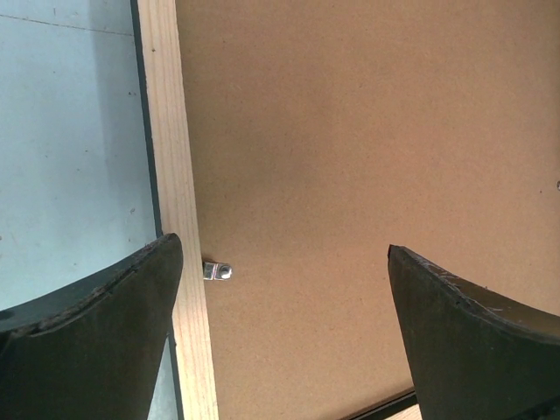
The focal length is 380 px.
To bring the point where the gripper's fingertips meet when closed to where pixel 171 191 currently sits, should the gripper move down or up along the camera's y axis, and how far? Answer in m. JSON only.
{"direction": "up", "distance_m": 0.026}

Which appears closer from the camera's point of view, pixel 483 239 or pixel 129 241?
pixel 129 241

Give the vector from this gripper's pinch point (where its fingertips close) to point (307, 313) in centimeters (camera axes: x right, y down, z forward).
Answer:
(1.4, 3.9, 5.9)

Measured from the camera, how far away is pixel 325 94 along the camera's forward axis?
20.7 cm

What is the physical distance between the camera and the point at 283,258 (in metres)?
0.200

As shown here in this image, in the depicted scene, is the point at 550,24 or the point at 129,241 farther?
the point at 550,24

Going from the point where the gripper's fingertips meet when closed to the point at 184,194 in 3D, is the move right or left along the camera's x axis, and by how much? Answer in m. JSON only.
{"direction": "left", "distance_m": 0.043}

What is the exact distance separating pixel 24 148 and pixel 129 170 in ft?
0.130

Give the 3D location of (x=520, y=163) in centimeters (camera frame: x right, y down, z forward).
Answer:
(18.5, -3.6, 28.4)

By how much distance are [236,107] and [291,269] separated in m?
0.089

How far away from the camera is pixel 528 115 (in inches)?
11.23

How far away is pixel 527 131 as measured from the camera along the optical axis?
11.24 inches

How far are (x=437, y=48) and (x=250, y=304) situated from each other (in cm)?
19.9

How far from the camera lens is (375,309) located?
229 mm

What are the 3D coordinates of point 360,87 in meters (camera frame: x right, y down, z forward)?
(0.046, -0.071, 0.216)

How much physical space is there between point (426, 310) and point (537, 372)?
0.048 meters

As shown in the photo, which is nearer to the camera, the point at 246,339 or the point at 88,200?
the point at 88,200

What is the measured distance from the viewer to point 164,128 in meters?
0.160

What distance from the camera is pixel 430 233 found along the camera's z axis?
0.809 feet

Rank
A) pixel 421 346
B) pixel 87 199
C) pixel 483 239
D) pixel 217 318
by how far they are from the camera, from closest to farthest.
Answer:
pixel 421 346, pixel 87 199, pixel 217 318, pixel 483 239

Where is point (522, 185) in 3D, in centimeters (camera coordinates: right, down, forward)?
(18.9, -1.9, 28.7)

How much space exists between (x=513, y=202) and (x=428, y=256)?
0.095 m

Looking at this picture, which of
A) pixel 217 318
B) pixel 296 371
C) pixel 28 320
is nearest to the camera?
pixel 28 320

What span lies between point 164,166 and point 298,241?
0.081 meters

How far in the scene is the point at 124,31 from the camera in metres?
0.164

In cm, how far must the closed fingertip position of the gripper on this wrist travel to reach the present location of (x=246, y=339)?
6.7

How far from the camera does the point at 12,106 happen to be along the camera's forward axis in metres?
0.148
